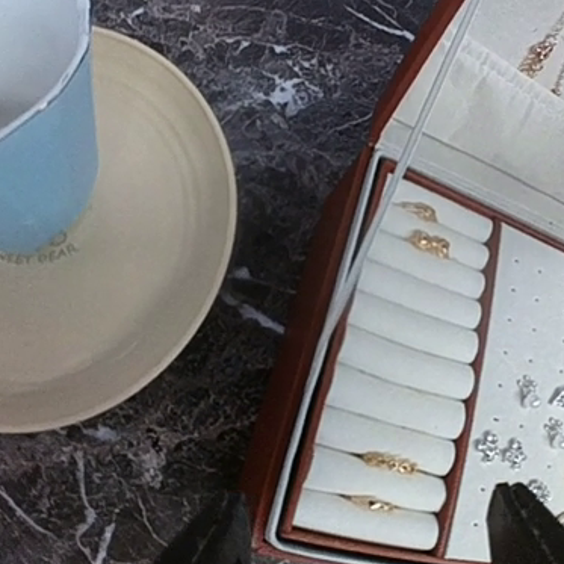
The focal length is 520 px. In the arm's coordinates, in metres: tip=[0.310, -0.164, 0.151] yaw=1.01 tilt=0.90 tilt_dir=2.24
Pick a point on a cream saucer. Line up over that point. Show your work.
Cream saucer: pixel (6, 342)
Going straight down, the gripper lands at: (279, 488)
Gap right in the picture ~ -0.112 m
Gap up in the picture ~ 0.047 m
Picture right, in the arm's axes = (cos(yaw), sin(yaw)) = (cos(1.01), sin(1.01)) = (0.532, 0.847)
Picture up, in the arm's axes = (-sin(yaw), cos(yaw)) = (-0.847, 0.532)
Move = gap right * picture right + gap up * picture up = -0.112 * (0.532, 0.847) + 0.047 * (-0.847, 0.532) = (-0.099, -0.070) m
Goal = tip + move = (0.310, -0.164) + (-0.099, -0.070) = (0.211, -0.234) m
Distance to move = sqrt((-0.099)**2 + (-0.070)**2) = 0.121 m
Already lined up (within 0.02 m)? 0.121 >= 0.02, so no
